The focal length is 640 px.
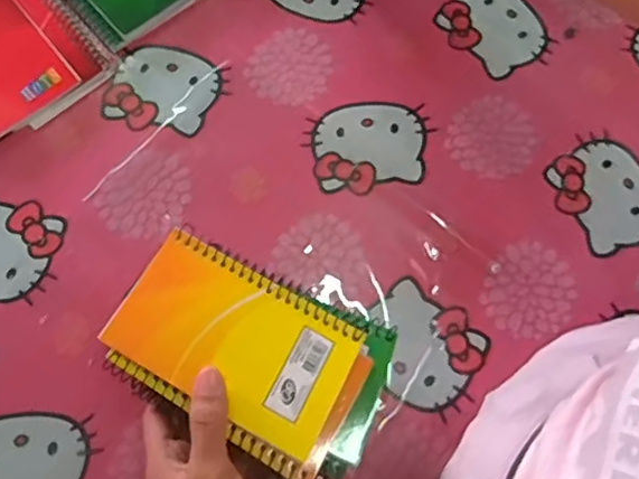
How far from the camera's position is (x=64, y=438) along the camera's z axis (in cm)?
40.1

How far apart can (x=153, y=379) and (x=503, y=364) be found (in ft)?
0.760

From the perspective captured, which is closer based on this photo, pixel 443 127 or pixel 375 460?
pixel 375 460

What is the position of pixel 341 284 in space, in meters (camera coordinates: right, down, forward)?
(0.014, 0.030, 0.448)

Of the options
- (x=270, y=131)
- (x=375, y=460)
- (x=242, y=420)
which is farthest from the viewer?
(x=270, y=131)

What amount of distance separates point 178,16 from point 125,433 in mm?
306

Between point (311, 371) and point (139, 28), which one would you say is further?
point (139, 28)

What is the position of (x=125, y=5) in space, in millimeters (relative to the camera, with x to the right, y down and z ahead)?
(-150, -182, 473)

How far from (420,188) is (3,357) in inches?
12.09

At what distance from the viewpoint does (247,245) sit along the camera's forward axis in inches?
17.59

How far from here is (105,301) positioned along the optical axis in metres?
0.427

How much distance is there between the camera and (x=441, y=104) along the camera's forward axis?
1.615 ft

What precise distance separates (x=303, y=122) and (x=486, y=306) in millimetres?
181

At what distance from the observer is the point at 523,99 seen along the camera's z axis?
1.642 feet

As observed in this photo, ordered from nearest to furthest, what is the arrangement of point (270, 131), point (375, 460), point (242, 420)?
point (242, 420) → point (375, 460) → point (270, 131)

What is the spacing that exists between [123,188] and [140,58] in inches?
4.06

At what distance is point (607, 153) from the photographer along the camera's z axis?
19.55 inches

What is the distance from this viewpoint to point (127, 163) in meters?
0.452

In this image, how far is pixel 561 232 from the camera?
18.81 inches

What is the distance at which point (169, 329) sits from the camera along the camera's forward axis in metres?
0.366

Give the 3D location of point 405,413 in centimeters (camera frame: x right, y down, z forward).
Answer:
(5.4, 11.1, 43.4)

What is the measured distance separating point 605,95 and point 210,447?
389 mm

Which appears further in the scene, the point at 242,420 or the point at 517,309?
the point at 517,309
